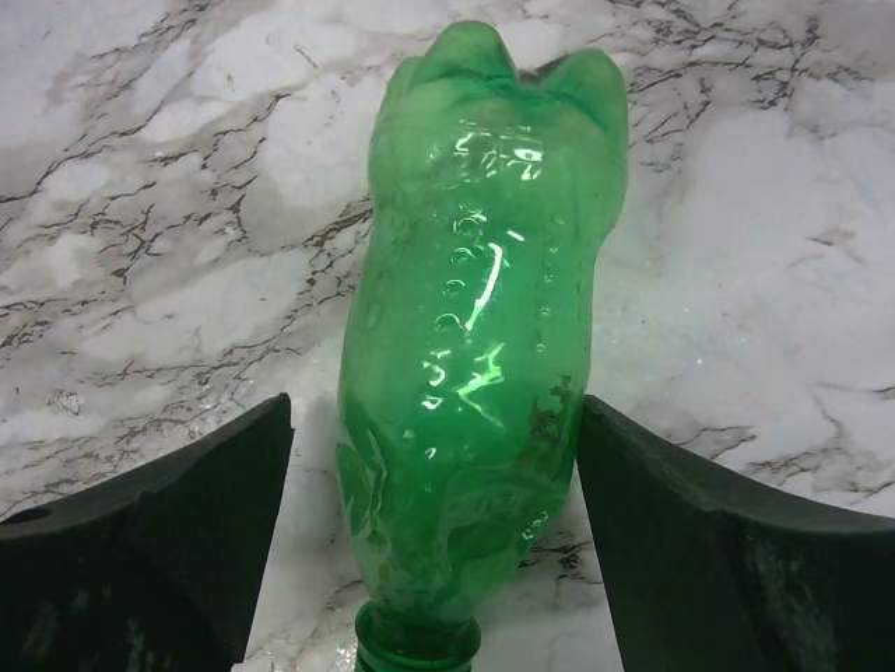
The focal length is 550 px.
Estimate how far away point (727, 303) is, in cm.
16.9
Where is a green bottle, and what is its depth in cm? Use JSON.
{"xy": [476, 322], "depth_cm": 11.0}
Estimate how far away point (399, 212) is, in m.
0.12
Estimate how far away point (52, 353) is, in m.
0.17
